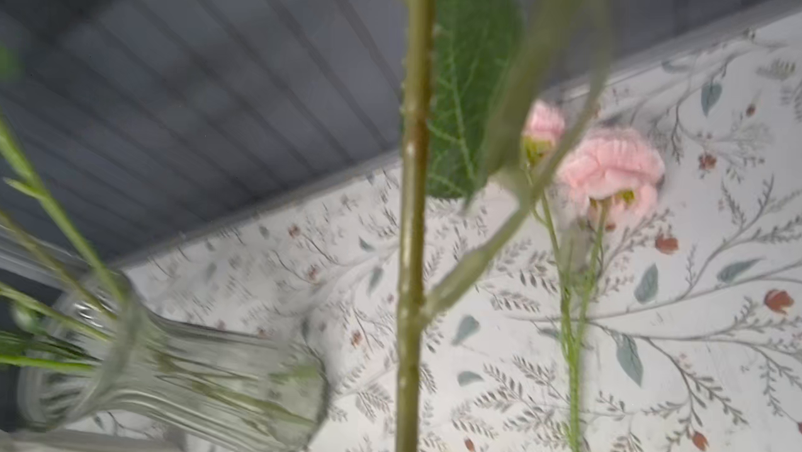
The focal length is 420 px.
If the ruffled pale pink bloom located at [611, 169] were pushed directly away from the centre of the photo, which way would it move in the image, left or right?
1: left
2: right
2
Which side edge of the image is the ruffled pale pink bloom close to, left or right?
1: right
2: left
1
